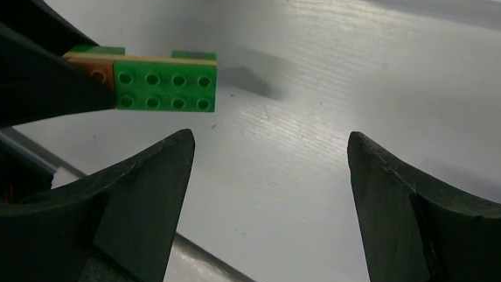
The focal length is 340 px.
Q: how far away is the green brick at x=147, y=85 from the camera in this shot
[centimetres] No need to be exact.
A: Estimated at 22 centimetres.
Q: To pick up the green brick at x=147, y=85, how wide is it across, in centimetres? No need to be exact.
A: Around 3 centimetres, I'd say.
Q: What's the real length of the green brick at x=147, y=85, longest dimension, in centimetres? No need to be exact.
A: around 6 centimetres
